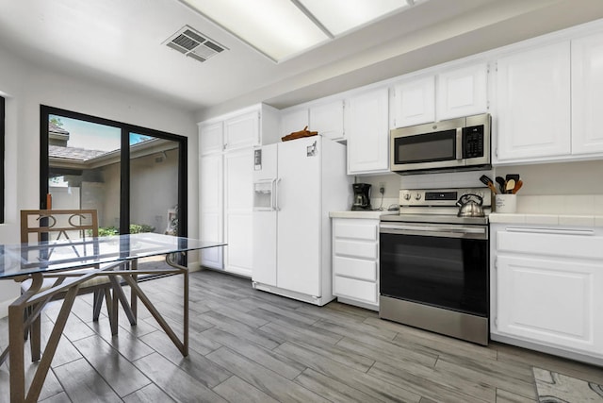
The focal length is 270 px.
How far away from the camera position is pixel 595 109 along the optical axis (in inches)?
74.0

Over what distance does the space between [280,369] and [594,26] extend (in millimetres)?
3096

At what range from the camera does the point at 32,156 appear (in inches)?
109

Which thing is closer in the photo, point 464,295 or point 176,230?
point 464,295

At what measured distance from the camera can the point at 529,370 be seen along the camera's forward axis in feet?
5.56

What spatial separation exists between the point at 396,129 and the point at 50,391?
121 inches

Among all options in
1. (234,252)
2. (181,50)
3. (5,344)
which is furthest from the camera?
(234,252)

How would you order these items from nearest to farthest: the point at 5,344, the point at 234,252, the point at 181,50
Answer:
the point at 5,344 < the point at 181,50 < the point at 234,252

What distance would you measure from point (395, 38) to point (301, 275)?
2318 millimetres

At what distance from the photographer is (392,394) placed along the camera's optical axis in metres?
1.49

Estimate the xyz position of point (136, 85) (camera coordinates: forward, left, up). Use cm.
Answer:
(330, 199, 139)

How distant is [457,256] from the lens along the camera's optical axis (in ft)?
6.89

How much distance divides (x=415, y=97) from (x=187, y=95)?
2.83 meters

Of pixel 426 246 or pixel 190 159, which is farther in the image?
pixel 190 159

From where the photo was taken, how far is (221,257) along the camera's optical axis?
388cm

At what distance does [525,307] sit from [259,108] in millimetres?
3204

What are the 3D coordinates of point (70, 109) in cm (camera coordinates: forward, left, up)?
(305, 257, 102)

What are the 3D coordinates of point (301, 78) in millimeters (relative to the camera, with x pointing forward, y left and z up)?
(2953, -5, 1316)

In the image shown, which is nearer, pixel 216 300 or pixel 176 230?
pixel 216 300

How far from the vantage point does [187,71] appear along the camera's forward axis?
297 centimetres

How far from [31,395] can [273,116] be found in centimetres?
318

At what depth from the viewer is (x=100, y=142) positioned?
3455 millimetres

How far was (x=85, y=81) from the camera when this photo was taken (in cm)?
316
